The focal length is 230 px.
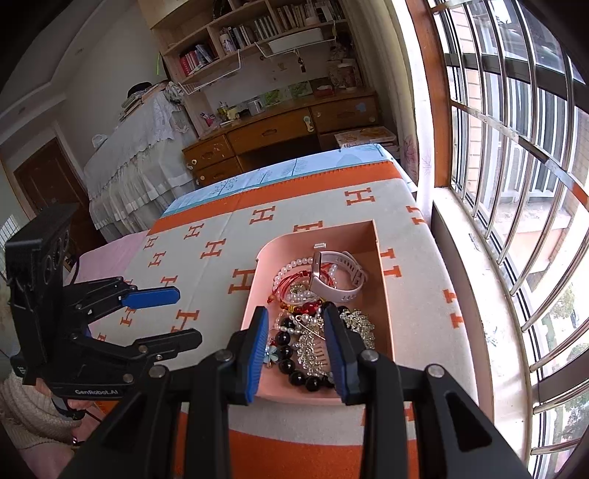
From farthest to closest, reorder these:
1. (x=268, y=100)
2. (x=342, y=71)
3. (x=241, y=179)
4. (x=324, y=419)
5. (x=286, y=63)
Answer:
1. (x=268, y=100)
2. (x=286, y=63)
3. (x=342, y=71)
4. (x=241, y=179)
5. (x=324, y=419)

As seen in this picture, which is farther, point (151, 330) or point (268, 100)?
point (268, 100)

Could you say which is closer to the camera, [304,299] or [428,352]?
[428,352]

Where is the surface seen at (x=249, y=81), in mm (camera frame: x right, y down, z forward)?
(-339, -1266, 1269)

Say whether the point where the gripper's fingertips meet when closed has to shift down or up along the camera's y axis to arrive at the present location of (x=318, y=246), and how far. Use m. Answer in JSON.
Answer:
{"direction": "up", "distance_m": 0.045}

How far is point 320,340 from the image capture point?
191 millimetres

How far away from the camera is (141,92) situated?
1063 millimetres

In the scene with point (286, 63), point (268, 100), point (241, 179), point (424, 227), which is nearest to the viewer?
point (424, 227)

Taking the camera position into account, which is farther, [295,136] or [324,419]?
[295,136]

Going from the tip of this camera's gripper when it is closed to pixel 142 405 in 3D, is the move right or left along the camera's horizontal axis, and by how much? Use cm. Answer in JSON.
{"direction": "left", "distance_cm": 5.3}

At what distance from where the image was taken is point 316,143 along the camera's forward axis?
1179 millimetres

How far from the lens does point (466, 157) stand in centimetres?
60.1

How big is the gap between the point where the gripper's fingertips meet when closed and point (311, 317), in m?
0.076

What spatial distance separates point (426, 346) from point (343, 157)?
441mm

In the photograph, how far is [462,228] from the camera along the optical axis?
65.1cm

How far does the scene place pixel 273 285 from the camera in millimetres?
267

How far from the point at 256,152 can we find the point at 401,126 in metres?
0.957

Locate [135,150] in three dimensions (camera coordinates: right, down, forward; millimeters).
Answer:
(-1181, -763, 1227)

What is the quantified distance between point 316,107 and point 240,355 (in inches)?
45.68

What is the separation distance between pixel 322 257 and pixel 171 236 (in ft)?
1.331

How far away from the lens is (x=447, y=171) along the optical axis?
30.38 inches

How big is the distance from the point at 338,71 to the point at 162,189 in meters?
1.394

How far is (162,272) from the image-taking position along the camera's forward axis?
0.391 m

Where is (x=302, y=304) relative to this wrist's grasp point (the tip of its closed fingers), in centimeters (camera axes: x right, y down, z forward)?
(0.6, 1.2, 8.3)

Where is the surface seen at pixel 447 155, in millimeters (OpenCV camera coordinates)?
(637, -413, 721)

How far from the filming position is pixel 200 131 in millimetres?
1362

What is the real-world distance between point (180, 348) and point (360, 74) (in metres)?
1.569
